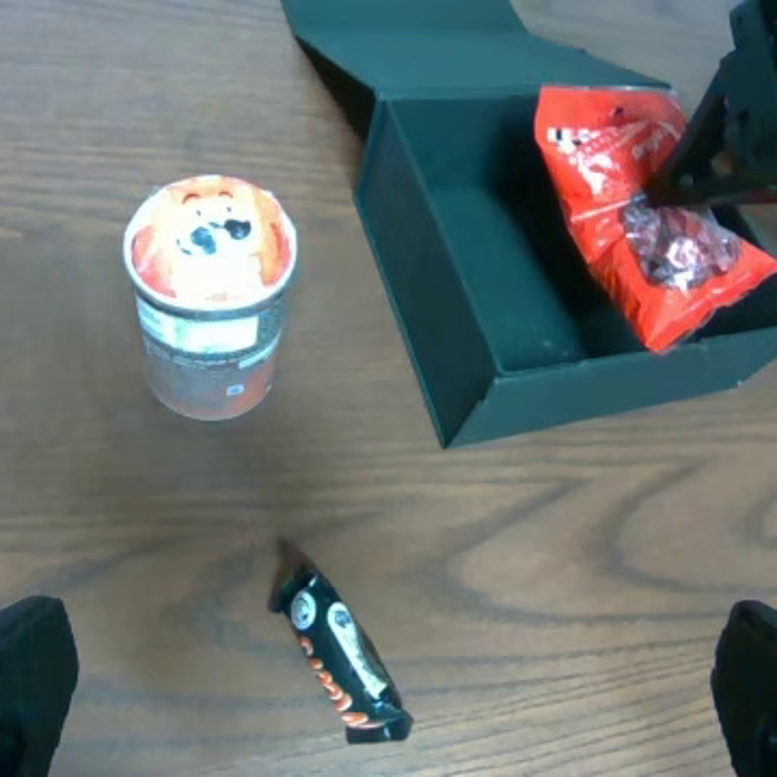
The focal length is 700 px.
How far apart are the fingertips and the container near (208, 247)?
22.9 cm
